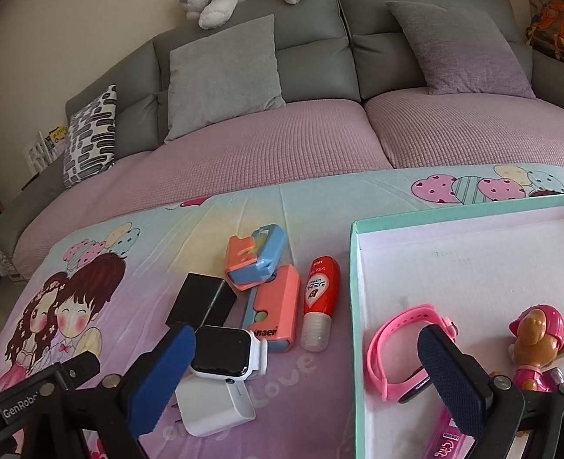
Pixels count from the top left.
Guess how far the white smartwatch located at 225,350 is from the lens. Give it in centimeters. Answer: 14.6 centimeters
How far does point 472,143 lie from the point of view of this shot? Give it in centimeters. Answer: 34.8 centimeters
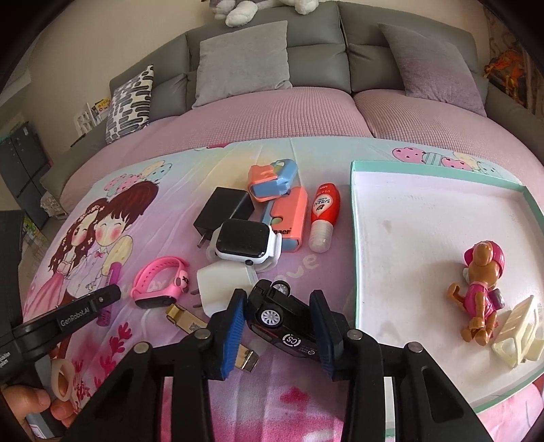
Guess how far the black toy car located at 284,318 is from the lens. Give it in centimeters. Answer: 11.1 centimeters
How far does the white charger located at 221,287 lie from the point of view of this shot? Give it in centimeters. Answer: 14.5 centimeters
